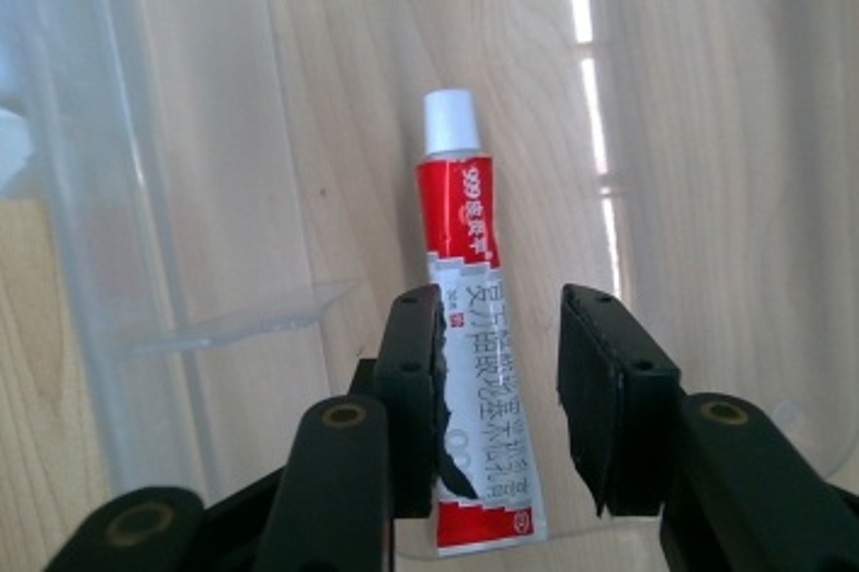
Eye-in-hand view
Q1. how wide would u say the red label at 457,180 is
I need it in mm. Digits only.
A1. 17

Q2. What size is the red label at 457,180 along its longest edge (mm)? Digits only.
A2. 24

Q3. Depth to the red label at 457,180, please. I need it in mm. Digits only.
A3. 132

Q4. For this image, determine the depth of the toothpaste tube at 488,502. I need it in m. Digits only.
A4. 0.121

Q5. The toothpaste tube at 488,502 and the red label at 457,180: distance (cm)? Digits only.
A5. 7.8

